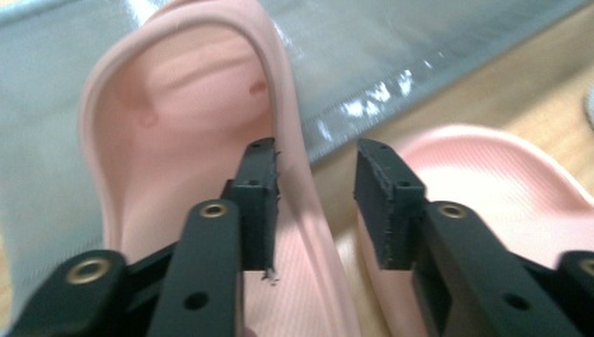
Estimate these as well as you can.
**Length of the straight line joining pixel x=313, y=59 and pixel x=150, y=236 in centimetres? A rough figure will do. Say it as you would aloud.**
sixteen centimetres

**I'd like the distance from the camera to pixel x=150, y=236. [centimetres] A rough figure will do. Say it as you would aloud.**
fourteen centimetres

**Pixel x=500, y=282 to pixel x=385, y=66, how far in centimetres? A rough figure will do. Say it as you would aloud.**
nineteen centimetres

